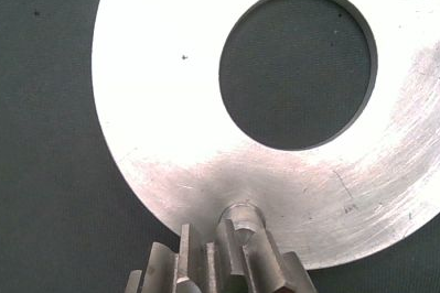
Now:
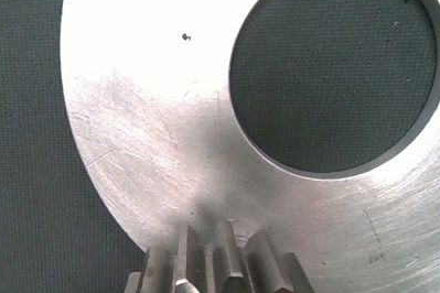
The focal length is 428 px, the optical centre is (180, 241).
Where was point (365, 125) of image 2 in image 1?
[325, 107]
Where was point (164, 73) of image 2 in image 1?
[171, 86]
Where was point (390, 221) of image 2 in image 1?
[356, 177]
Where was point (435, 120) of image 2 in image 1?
[375, 96]
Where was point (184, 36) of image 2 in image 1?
[183, 57]
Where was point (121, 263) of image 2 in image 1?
[150, 242]
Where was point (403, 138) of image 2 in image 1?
[355, 114]
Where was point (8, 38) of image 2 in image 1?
[50, 75]
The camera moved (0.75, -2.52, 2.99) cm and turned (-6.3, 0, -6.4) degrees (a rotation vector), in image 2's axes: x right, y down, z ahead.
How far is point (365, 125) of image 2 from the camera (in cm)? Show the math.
Same point in image 1: (325, 107)
Lens distortion: small
Corrected for the turn = (325, 107) rotated by (6.3, 0, 6.4) degrees = (348, 71)
Parallax in y = 71 - 125 = -54 px
Pixels from centre = 71 - 241 = -170 px
Depth = (focal length · move down - pixels from centre · move ahead) / parallax = (428 · (-2.52) - (-170) · 2.99) / (-54) = (-1078.56 - (-508.3)) / (-54) = -570.26 / (-54) = 10.6 cm
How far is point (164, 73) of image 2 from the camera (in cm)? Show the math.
Same point in image 1: (171, 86)
Lens distortion: small
Corrected for the turn = (171, 86) rotated by (6.3, 0, 6.4) degrees = (191, 30)
Parallax in y = 30 - 73 = -43 px
Pixels from centre = 30 - 241 = -211 px
Depth = (focal length · move down - pixels from centre · move ahead) / parallax = (428 · (-2.52) - (-211) · 2.99) / (-43) = (-1078.56 - (-630.89)) / (-43) = -447.67 / (-43) = 10.4 cm
